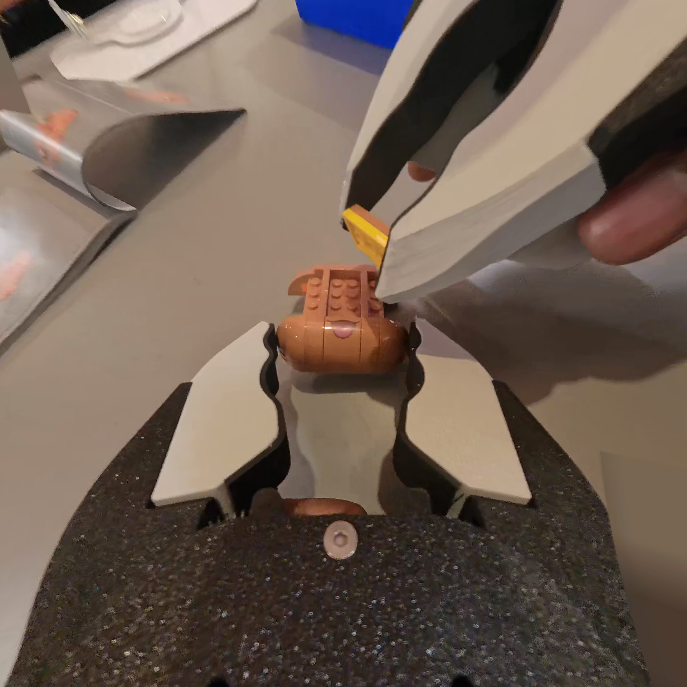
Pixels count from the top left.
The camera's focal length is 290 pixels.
Q1. Guess how far the brown lego build at (340, 347) is from the lens.
A1. 12.5 cm

Q2. What's the range from the camera to the grey table at (186, 278)?
A2. 19.8 cm

Q3. The surface at (178, 592) and the blue bin at (353, 18): which one is nearer to the camera?
A3. the surface at (178, 592)

Q4. Which is closest to the camera between the surface at (43, 652) and the open instruction booklet at (74, 149)?
A4. the surface at (43, 652)

Q5. closer to camera: the surface at (273, 102) or the surface at (194, 241)?
A5. the surface at (194, 241)

Q6. Length of the straight line joining the open instruction booklet at (74, 149) and the brown lego build at (340, 347)?
A6. 22.6 cm

Q7. The blue bin at (353, 18) to the grey table at (186, 278), how far?
A7. 27.9 cm

